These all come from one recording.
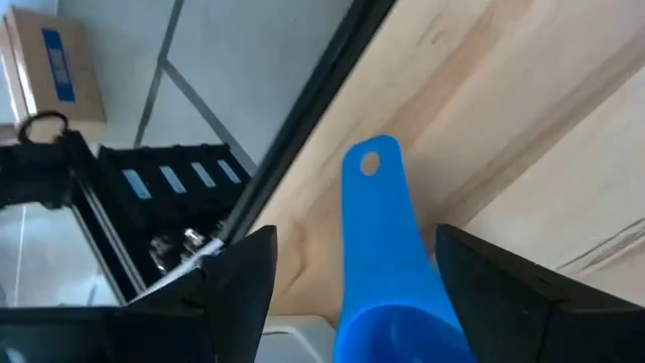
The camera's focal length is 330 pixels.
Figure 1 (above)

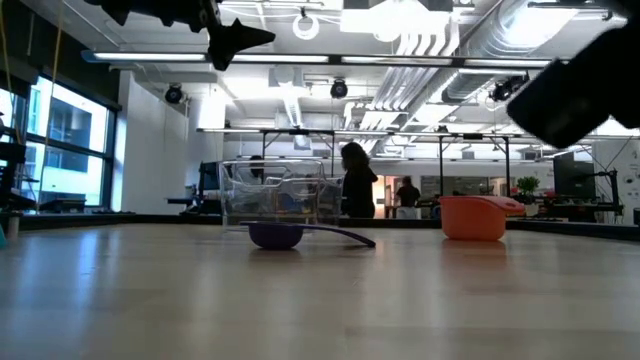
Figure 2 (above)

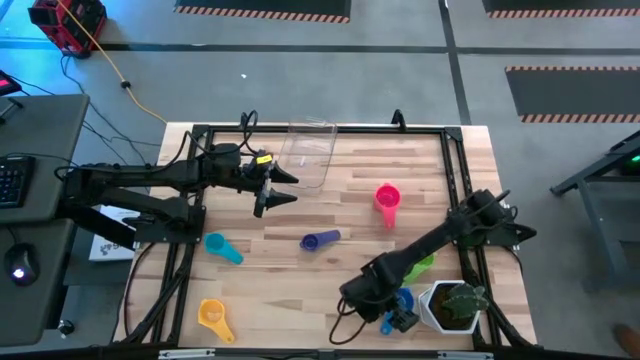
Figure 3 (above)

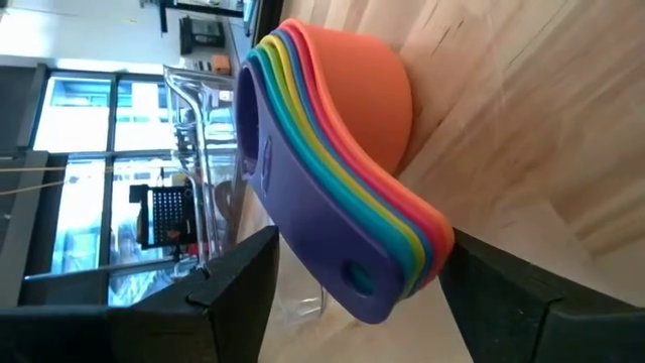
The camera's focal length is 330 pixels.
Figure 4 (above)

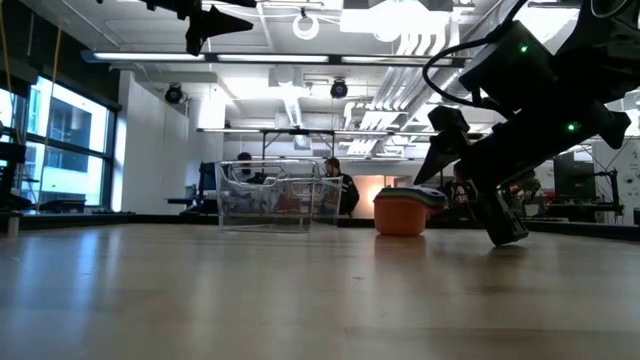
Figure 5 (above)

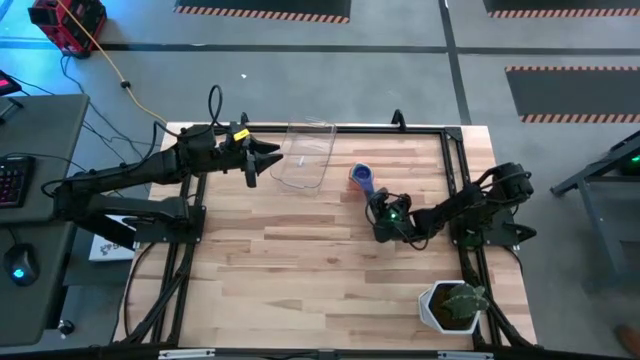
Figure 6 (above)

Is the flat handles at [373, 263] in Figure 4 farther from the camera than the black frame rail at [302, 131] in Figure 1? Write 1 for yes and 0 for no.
0
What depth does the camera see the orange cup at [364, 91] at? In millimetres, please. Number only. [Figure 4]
122
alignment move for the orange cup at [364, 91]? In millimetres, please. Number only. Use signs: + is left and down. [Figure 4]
(-3, -45)
